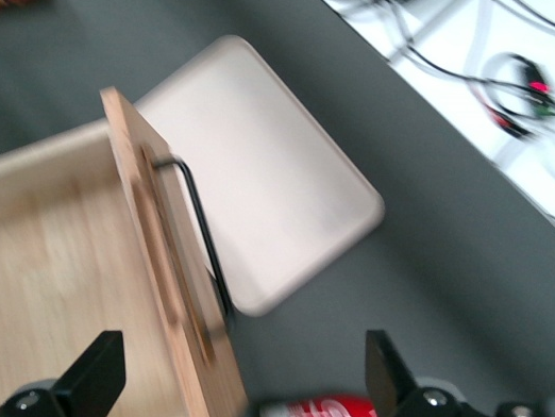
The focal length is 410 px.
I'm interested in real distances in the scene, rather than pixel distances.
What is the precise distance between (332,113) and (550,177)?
333 millimetres

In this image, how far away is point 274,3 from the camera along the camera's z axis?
67.6cm

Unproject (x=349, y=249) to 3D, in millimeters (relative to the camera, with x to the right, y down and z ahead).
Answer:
(106, 60, 611)

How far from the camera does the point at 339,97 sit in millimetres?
644

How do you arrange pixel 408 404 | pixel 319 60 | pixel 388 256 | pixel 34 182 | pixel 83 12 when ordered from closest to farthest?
pixel 408 404 → pixel 34 182 → pixel 388 256 → pixel 319 60 → pixel 83 12

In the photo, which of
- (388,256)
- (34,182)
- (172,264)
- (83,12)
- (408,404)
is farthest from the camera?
(83,12)

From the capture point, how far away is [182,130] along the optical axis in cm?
65.9

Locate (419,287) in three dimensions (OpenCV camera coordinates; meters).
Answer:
(0.204, 0.114, 0.597)

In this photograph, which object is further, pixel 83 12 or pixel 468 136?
pixel 83 12

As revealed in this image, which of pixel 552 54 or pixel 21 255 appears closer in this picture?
pixel 21 255

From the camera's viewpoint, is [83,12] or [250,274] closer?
[250,274]

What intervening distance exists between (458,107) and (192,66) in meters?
0.429

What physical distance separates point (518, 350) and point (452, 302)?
0.106 m

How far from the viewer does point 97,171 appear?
1.271ft

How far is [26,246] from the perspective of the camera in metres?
0.399

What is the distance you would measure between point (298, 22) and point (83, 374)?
2.185 feet

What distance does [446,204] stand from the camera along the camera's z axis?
2.001ft

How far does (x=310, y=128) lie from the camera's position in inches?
25.36

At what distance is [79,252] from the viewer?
15.54 inches

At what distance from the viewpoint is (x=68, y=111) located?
2.218 ft

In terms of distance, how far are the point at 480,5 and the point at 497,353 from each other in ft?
1.745

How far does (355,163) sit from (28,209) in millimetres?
439

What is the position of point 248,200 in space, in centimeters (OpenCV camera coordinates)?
(-4.5, -1.3, 63.5)
